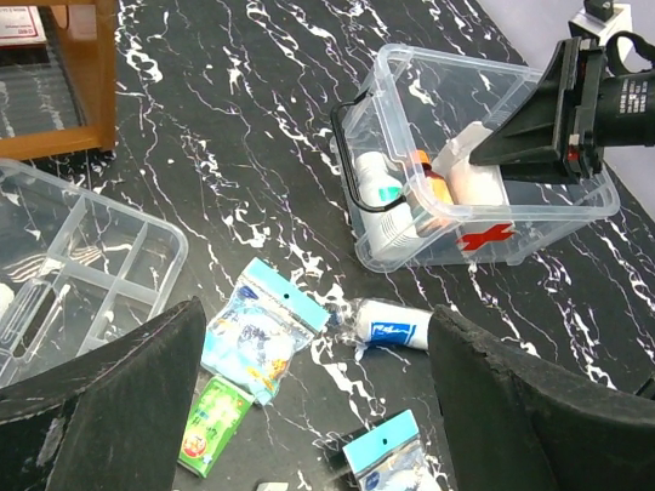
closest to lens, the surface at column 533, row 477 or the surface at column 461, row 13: the surface at column 533, row 477
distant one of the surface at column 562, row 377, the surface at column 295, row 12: the surface at column 295, row 12
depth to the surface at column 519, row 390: 3.2 in
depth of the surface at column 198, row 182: 16.3 in
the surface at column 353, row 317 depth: 16.2 in
